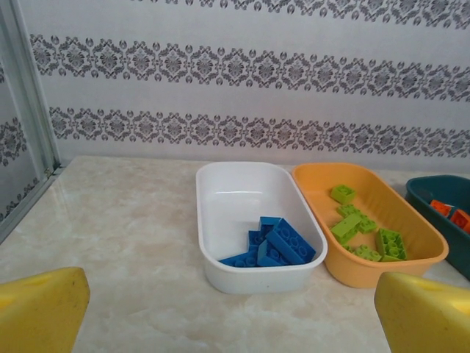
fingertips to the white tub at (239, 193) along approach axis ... 0.406 meters.
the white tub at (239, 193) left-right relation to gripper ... Right.
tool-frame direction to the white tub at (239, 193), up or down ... Down.
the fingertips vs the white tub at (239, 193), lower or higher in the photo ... Lower.
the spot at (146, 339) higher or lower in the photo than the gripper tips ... Lower.
